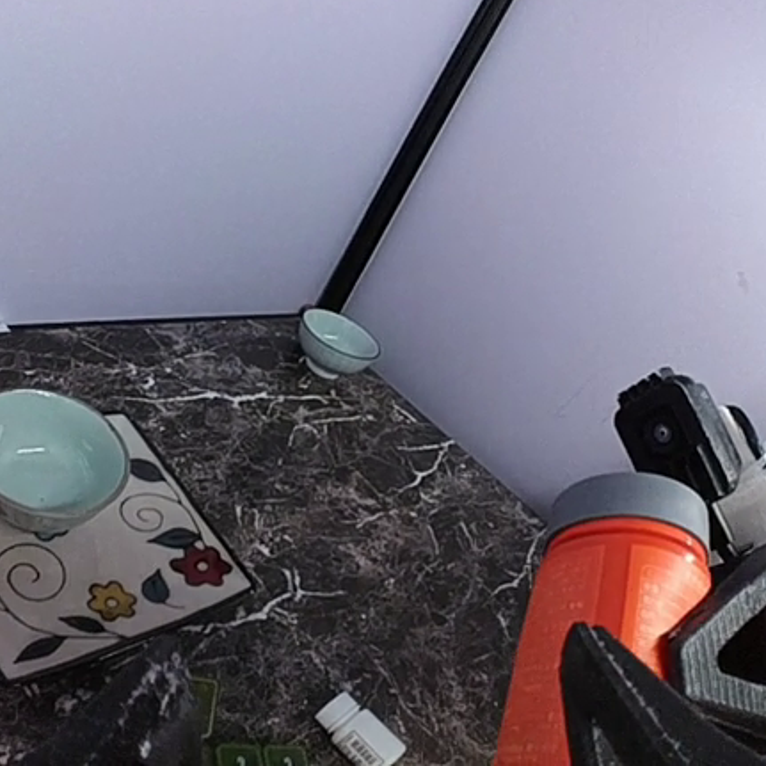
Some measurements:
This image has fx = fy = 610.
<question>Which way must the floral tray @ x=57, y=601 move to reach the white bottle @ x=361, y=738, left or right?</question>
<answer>right</answer>
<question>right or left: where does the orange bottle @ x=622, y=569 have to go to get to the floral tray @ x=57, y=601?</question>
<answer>left</answer>
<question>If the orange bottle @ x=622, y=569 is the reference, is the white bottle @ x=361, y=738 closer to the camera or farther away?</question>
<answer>farther</answer>
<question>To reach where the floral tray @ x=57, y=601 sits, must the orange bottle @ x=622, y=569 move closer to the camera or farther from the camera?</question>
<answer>farther</answer>
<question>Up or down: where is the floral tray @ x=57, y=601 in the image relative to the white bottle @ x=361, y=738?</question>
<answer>up</answer>
